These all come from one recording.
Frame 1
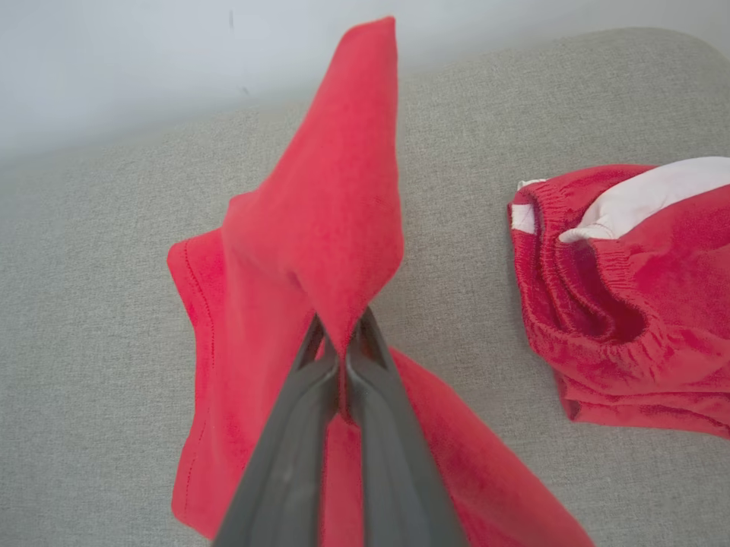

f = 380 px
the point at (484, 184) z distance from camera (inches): 10.2
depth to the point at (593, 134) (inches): 10.5
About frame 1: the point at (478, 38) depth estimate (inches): 16.1
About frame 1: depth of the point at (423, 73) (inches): 12.4
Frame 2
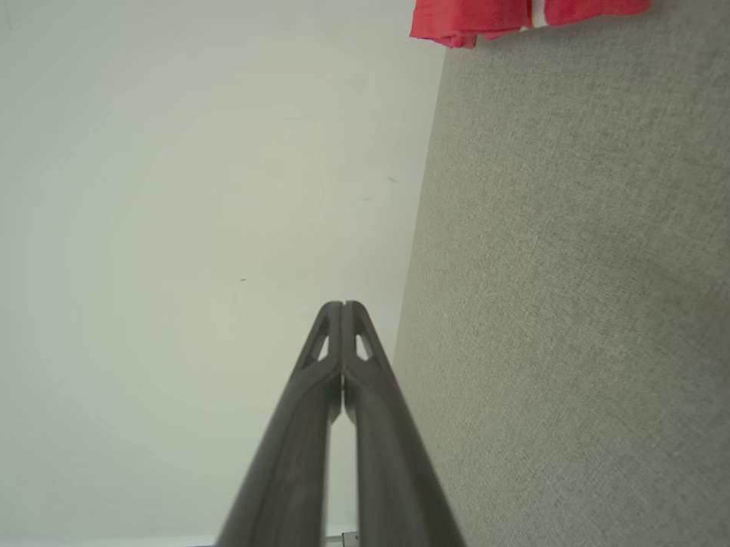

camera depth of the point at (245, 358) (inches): 24.9
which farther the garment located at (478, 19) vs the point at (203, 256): point at (203, 256)
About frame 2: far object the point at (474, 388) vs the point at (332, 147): point at (332, 147)
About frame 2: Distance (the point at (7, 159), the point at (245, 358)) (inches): 16.7
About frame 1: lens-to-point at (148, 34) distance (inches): 14.9
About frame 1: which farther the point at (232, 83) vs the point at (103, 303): point at (232, 83)
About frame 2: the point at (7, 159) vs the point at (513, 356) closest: point at (513, 356)
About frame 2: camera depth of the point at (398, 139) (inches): 20.4
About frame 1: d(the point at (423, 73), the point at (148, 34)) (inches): 11.7
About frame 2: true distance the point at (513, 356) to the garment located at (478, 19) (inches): 6.6
